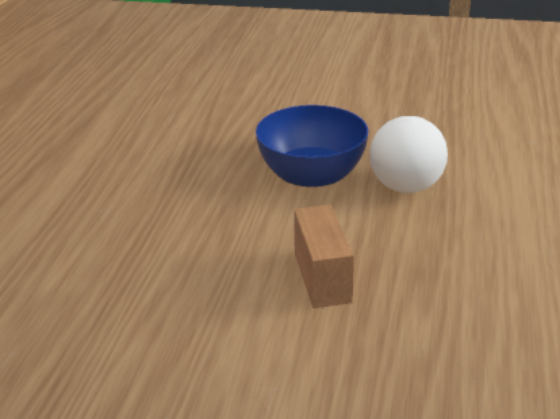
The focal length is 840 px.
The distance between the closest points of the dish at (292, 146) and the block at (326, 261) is 0.068 m.
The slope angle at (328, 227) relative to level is 0°.
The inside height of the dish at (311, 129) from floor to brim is 0.032 m.
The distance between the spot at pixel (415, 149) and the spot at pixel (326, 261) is 0.135 m.
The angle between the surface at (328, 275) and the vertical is 0°.
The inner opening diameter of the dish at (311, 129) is 0.084 m.
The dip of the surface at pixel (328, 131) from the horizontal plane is 64°.
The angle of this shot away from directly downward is 57°.
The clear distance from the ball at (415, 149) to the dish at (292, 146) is 0.006 m.
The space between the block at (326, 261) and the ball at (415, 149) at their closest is 0.071 m.
